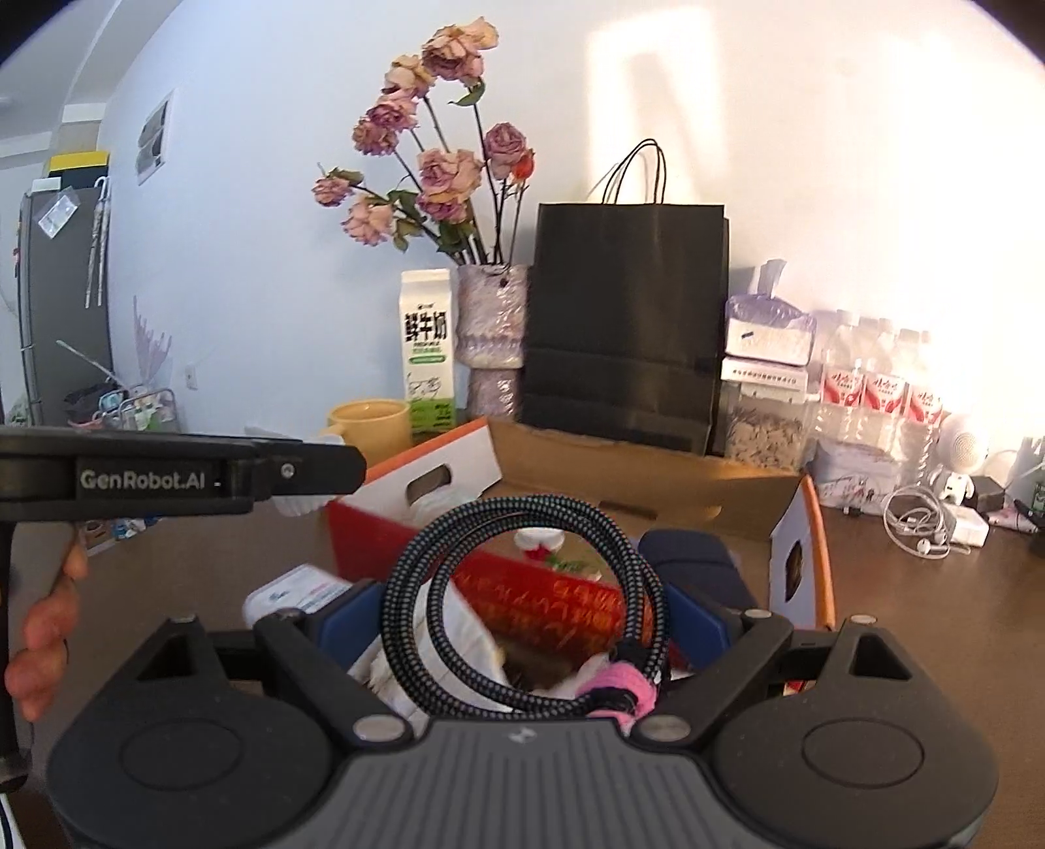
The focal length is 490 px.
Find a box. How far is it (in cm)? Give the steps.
Pixel: (426, 334)
Endpoints: (403, 352), (453, 349)
Size in the image = sqrt((453 - 403)**2 + (352 - 349)**2) = 50 px
True size ~ 7.0 cm
Depth = focal length * true size / size in the image = 490 * 7.0 / 50 = 68.6 cm
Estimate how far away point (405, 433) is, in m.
0.53
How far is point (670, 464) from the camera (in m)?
0.43
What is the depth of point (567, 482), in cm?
49.0
